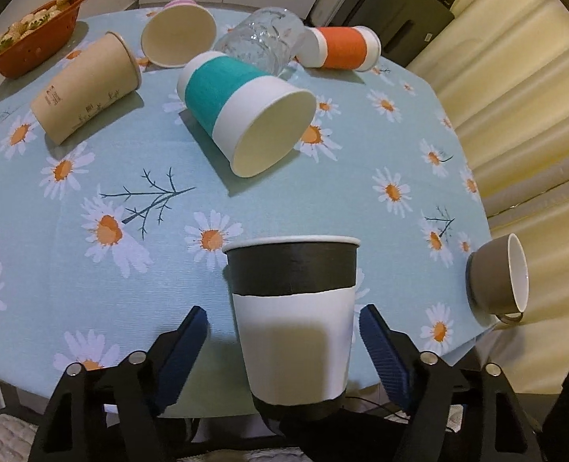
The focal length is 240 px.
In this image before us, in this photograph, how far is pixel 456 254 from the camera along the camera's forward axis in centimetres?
24.5

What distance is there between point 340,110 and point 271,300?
0.230 meters

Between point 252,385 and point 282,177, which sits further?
point 282,177

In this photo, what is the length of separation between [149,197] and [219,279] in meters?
0.075

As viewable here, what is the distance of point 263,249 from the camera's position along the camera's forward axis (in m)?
0.102

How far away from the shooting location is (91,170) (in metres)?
0.140

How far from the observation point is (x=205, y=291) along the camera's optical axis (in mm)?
146

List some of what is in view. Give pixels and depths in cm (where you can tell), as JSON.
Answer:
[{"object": "teal-banded cup", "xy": [245, 108], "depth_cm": 12.3}, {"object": "cream cup", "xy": [177, 32]}, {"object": "glass jar", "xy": [265, 36]}, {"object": "grey mug", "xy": [498, 274]}, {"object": "red basket", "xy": [35, 36]}, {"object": "orange-banded cup", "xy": [339, 47], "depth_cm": 22.1}]

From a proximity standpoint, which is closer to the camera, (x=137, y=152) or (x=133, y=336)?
(x=133, y=336)

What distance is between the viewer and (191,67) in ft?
0.463

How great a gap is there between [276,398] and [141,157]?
183mm

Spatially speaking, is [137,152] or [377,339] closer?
[377,339]

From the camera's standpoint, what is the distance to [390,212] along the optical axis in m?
0.221

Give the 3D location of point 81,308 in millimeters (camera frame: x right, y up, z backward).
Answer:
(-132, -48, -112)

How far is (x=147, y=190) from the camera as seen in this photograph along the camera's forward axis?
0.152m

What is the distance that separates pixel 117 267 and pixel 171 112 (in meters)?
0.133

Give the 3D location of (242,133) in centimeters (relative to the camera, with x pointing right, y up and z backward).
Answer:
(-2.3, 5.4, -12.6)

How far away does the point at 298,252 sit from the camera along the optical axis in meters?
0.099
